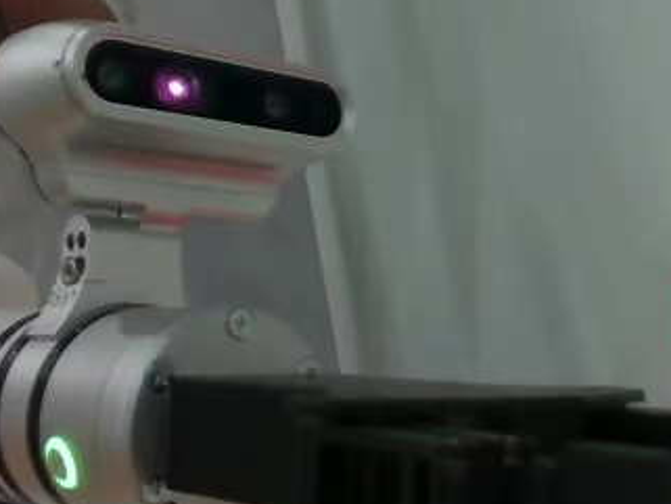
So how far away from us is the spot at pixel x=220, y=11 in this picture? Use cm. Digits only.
185.6
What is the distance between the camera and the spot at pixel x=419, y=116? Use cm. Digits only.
140.3
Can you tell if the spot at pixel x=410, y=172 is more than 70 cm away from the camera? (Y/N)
Y
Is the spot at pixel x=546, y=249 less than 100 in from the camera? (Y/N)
Y
